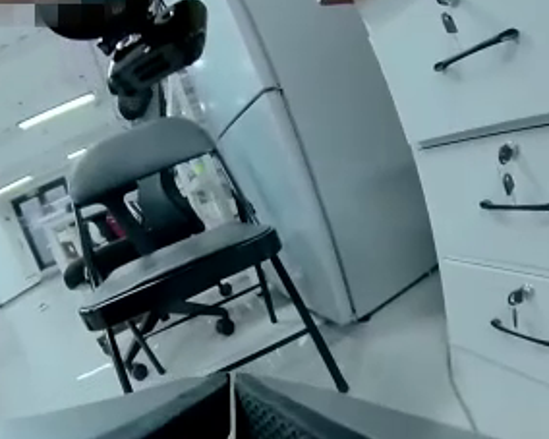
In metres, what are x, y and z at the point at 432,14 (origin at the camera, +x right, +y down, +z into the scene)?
(0.203, -0.254, 0.310)

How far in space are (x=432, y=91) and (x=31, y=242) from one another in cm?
526.4

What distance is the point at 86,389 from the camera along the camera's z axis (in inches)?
36.75

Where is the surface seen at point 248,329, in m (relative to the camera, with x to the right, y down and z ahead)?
(-0.088, 0.398, 1.003)

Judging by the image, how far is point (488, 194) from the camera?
1.179ft

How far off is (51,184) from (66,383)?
3.93 m

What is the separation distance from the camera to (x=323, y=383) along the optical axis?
63.8 cm

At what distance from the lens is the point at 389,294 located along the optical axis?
85.5cm

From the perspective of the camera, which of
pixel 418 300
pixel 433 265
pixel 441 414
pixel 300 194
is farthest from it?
pixel 433 265

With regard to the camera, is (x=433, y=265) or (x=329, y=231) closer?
(x=329, y=231)

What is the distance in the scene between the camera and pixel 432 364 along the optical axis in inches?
22.74

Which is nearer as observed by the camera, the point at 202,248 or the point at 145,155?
the point at 202,248

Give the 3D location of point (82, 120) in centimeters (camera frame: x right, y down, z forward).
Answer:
(-294.2, -158.8, 382.4)

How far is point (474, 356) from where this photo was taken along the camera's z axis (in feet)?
1.51

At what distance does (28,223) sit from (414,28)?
5.23m

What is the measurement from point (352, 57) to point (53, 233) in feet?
6.20

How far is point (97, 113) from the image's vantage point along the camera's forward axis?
3.90m

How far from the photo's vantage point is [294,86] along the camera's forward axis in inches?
27.70

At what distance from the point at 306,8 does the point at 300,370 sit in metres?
0.98

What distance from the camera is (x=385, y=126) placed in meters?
0.83

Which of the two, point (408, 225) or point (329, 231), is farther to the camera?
point (408, 225)

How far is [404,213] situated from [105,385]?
4.171 ft

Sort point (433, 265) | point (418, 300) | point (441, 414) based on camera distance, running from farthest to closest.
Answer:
point (433, 265) → point (418, 300) → point (441, 414)
